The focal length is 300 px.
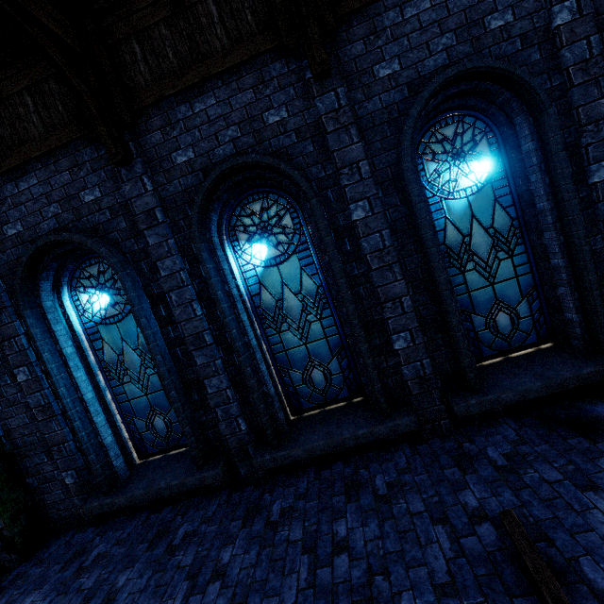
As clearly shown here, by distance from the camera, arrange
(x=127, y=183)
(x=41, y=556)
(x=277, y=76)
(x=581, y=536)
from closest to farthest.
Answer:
(x=581, y=536) → (x=277, y=76) → (x=127, y=183) → (x=41, y=556)

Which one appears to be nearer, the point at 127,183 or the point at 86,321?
the point at 127,183

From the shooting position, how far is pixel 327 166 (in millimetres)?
4188

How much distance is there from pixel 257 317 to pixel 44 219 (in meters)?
3.59

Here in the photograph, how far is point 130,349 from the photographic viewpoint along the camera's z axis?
527 centimetres

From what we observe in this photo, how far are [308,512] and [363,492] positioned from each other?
782 mm

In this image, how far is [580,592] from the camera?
232cm

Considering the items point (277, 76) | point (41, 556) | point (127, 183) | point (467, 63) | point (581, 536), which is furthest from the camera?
point (41, 556)

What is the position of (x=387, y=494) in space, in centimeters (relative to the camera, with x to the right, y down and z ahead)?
(108, 244, 383)

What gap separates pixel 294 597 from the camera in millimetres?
2998

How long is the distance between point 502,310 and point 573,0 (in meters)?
3.88

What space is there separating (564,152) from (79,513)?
9.22m

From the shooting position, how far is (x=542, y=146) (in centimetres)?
383

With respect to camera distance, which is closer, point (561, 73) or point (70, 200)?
point (561, 73)

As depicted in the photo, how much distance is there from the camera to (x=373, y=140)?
4.09 metres

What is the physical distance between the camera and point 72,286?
5199mm

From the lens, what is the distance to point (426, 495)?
3613mm

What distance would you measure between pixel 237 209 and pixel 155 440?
436 centimetres

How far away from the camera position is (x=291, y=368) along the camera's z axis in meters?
5.05

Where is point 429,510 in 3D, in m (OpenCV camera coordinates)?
(1.45, 2.36, 3.42)

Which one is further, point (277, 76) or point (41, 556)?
point (41, 556)

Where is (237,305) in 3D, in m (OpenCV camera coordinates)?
(-0.97, 0.05, 4.52)

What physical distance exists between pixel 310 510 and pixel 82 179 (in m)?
5.74
